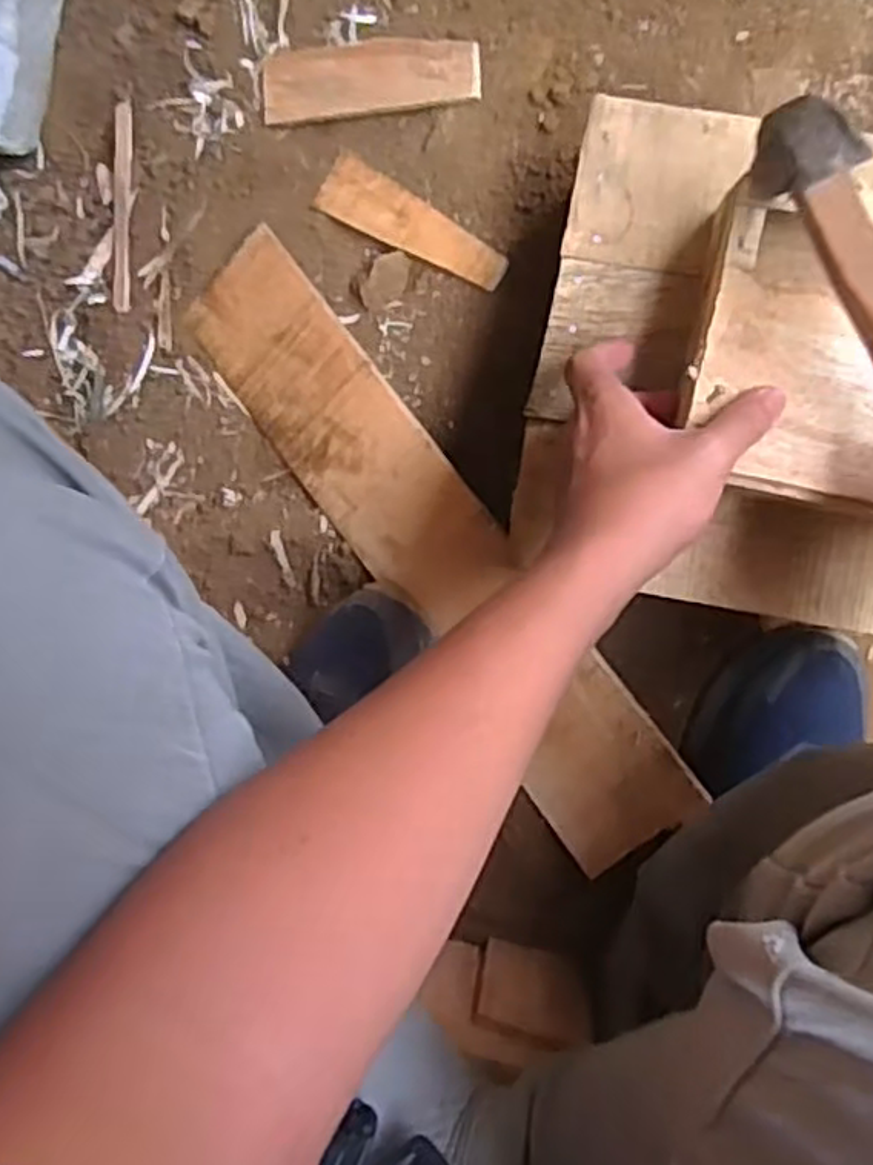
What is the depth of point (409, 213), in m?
0.656
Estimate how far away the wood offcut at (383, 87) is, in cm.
65.9
